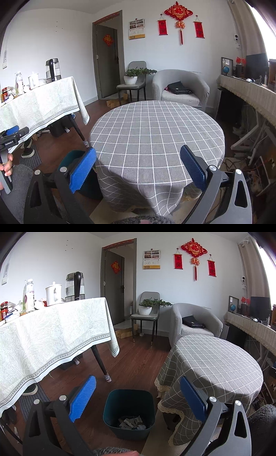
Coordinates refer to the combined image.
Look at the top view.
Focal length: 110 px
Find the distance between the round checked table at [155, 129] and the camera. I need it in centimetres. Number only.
34.0
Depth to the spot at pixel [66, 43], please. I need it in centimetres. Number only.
137.4
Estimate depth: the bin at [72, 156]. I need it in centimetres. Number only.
56.4
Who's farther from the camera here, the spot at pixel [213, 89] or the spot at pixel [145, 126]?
spot at pixel [213, 89]
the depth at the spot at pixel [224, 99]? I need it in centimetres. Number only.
115.4
